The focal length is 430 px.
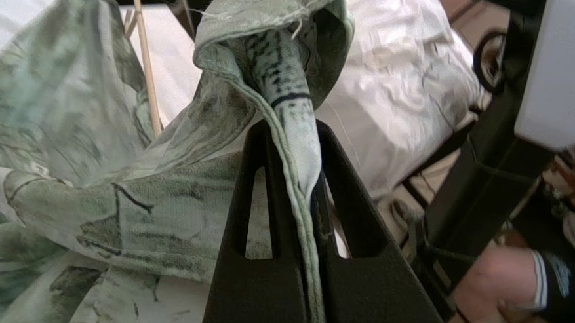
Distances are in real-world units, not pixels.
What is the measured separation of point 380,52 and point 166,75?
66.3 centimetres

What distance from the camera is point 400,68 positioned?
1201 millimetres

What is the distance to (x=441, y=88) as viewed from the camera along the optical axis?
1.346 m

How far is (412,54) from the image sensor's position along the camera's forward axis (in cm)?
124.2

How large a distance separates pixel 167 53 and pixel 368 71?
0.604 m

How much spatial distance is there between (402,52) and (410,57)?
5.0 cm

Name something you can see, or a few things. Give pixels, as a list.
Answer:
- hanger (145, 39)

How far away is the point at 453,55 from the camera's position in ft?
5.120

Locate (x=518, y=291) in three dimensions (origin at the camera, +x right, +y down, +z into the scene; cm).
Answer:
(59.4, 33.6, 116.3)

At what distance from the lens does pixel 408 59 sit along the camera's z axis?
122.8cm

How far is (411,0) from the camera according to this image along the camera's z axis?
1.338 m

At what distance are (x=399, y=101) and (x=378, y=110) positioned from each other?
0.076 m

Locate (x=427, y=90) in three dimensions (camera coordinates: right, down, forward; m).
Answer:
(0.401, -0.208, 1.269)

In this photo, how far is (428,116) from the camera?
1200 mm

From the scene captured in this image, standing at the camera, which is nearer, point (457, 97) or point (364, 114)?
point (364, 114)

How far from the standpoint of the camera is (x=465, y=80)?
1.485 metres
